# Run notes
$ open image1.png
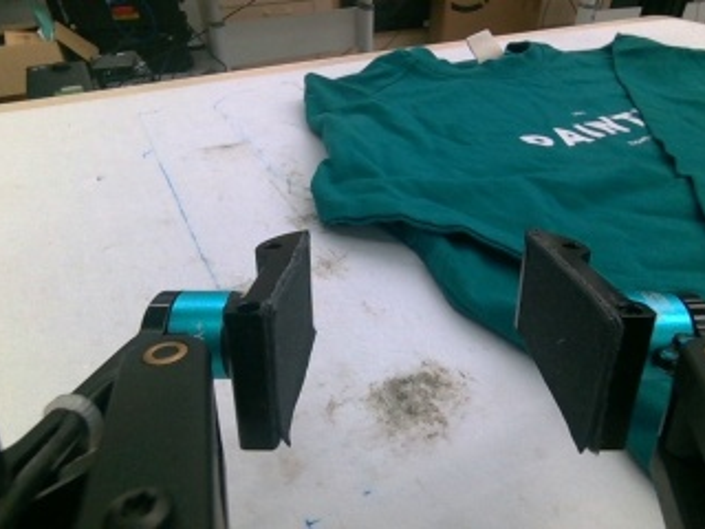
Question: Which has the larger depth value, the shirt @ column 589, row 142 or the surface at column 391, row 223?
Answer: the shirt @ column 589, row 142

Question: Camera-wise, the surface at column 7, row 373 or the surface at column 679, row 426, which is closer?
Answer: the surface at column 679, row 426

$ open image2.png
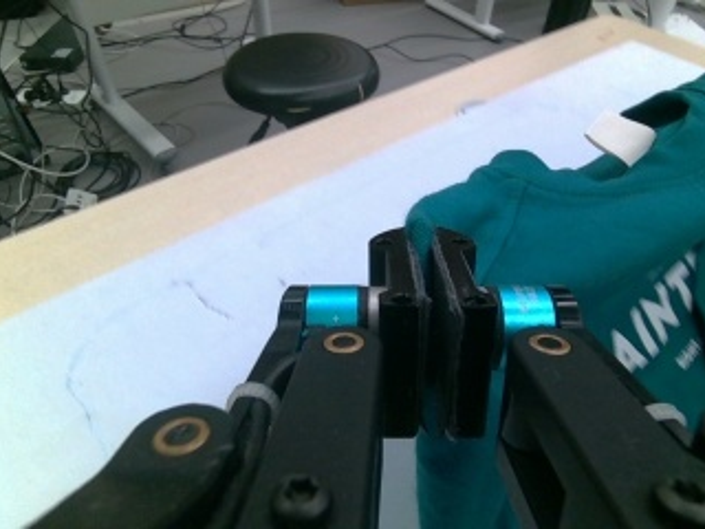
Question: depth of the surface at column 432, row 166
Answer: about 13.6 inches

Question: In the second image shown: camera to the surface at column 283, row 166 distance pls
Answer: about 14.2 inches

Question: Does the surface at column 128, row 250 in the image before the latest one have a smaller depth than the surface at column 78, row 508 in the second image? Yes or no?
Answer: no

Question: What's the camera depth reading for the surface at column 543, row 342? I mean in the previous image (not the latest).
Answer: about 3.8 inches

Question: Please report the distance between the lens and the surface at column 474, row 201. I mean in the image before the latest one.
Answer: about 8.9 inches

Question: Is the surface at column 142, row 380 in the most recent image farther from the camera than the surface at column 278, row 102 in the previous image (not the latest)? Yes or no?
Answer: no

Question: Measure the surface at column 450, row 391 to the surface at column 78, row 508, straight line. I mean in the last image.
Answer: about 2.3 inches

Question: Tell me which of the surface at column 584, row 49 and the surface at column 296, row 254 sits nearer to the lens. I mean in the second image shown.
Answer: the surface at column 296, row 254

